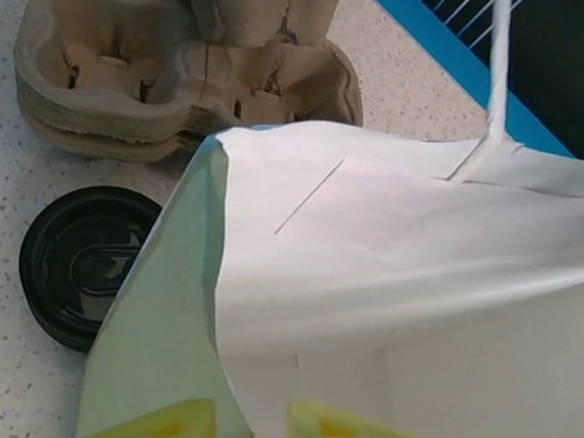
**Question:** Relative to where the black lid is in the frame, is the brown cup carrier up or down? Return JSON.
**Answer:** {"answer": "up"}

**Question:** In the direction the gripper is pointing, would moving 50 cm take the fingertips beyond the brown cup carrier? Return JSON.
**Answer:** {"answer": true}

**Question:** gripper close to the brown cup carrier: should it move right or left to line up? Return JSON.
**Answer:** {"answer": "left"}

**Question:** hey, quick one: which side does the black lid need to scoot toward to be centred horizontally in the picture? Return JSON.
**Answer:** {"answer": "right"}

